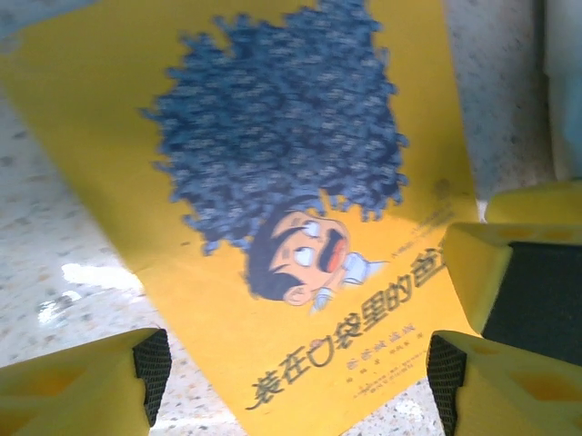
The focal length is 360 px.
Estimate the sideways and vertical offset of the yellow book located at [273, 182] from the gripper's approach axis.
left 0.9cm, up 2.4cm
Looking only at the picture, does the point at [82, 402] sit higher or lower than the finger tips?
lower
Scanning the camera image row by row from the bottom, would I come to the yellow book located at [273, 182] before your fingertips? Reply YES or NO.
NO
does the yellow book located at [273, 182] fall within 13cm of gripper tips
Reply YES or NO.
YES
